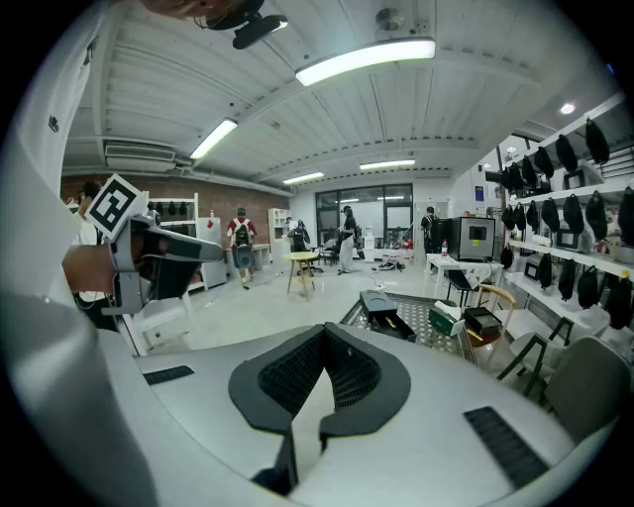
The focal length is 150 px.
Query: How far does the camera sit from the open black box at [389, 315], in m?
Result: Maybe 0.696 m.
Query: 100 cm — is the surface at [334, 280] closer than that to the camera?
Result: No
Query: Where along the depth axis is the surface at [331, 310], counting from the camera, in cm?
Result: Depth: 202.2 cm.
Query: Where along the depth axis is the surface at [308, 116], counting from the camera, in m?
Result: Its depth is about 1.838 m.
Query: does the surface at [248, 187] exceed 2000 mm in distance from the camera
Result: Yes
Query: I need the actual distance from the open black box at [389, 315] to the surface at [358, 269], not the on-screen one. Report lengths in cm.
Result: Best guess: 323.8 cm.
